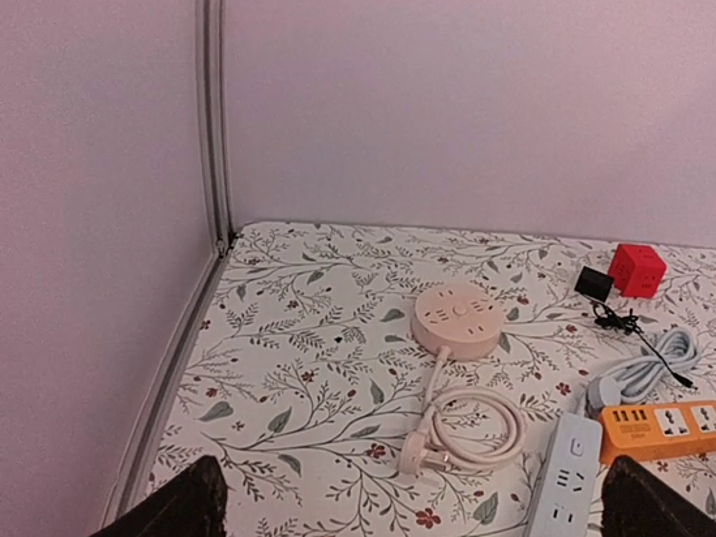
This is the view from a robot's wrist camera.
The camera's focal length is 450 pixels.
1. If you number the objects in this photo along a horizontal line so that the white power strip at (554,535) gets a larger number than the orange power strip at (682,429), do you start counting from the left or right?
right
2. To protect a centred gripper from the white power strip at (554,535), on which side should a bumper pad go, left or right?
right
